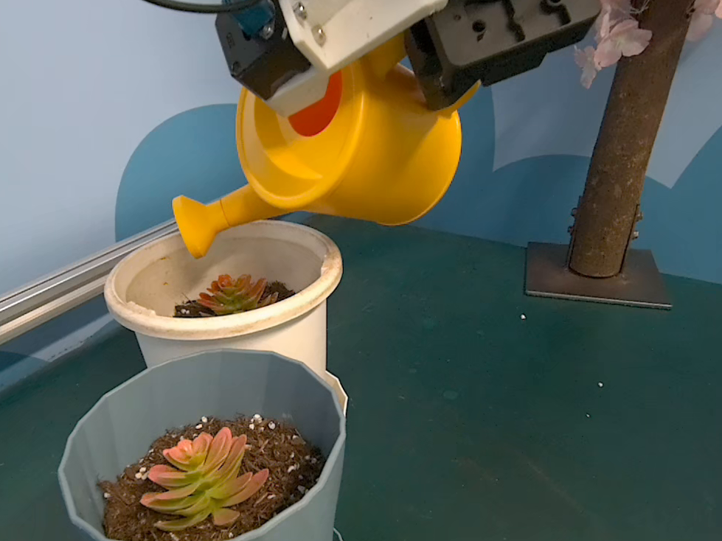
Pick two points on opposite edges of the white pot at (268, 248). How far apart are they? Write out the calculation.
Real span ≈ 14.5 cm
Edges: (104, 290), (327, 296)
Apparent span = sqrt((327 - 104)^2 + (296 - 290)^2) = 223 px
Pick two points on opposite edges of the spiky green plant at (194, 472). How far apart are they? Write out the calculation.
Real span ≈ 4.6 cm
Edges: (177, 444), (228, 524)
Apparent span = sqrt((228 - 177)^2 + (524 - 444)^2) = 95 px
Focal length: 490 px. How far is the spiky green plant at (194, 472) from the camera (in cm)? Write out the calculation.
Distance from the camera = focal length * real span / apparent span = 490 * 4.6 / 95 = 23.7 cm
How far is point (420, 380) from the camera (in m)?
0.46
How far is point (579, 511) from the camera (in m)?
0.34
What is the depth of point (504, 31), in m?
0.20
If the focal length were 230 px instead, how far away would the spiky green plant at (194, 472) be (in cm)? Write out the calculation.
Distance from the camera = focal length * real span / apparent span = 230 * 4.6 / 95 = 11.1 cm
